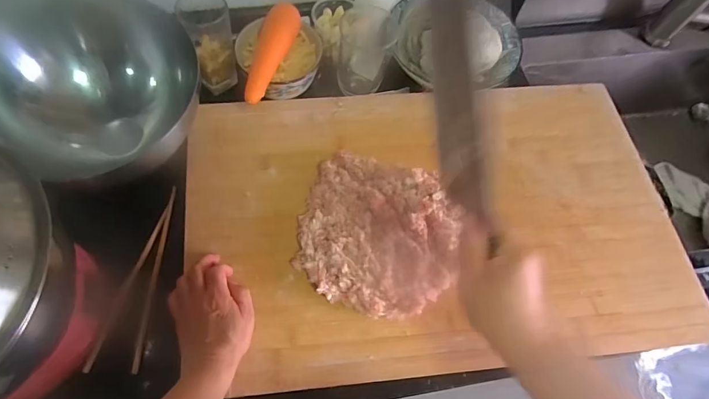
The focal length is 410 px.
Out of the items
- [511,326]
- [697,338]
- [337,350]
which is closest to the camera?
[511,326]

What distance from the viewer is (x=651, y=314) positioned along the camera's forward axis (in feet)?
1.761

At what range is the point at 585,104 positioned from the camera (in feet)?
2.123

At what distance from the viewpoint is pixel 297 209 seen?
1.746ft

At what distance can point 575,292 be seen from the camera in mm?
530

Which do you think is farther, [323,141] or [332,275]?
[323,141]

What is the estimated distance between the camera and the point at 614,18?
76.9cm

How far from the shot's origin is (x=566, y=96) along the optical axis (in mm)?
637

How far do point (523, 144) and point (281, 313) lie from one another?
16.29 inches

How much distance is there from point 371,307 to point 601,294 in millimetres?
293

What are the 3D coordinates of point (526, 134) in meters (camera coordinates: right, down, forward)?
(0.244, -0.092, 0.612)

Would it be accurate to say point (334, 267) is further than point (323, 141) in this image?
No

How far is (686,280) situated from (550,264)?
18.0cm

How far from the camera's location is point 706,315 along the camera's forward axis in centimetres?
54.2

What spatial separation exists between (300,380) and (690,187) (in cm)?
84.5

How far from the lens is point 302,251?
499 mm

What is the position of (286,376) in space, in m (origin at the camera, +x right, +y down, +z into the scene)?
(-0.076, 0.198, 0.442)

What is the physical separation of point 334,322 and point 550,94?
1.499 ft

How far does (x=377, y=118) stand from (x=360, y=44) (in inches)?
4.87

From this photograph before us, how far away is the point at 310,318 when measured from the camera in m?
0.474

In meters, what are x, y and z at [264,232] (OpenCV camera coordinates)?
(-0.117, 0.043, 0.513)

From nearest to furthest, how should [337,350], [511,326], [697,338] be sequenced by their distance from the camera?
[511,326] < [337,350] < [697,338]

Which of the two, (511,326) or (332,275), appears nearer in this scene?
(511,326)
